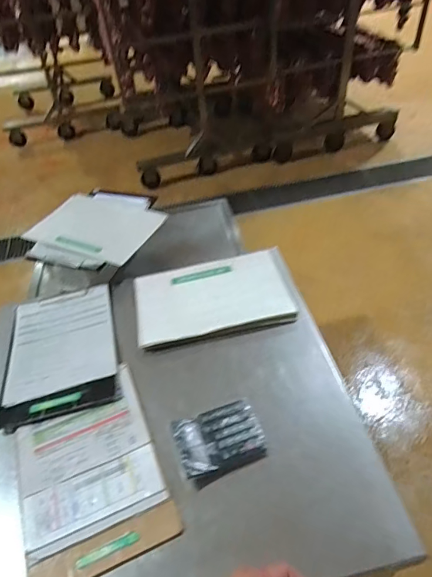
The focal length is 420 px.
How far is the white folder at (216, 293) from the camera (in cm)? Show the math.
Edges: (136, 318), (287, 285)
True size ≈ 35.2 cm
Apparent size = √((287 − 136)² + (318 − 285)²) = 155 px
Distance from the camera = focal length × true size / apparent size = 420 × 35.2 / 155 = 95.4 cm
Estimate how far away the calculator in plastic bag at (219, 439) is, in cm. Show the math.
Edges: (179, 457), (263, 430)
True size ≈ 14.8 cm
Apparent size = √((263 − 179)² + (457 − 430)²) = 88 px
Distance from the camera = focal length × true size / apparent size = 420 × 14.8 / 88 = 70.6 cm
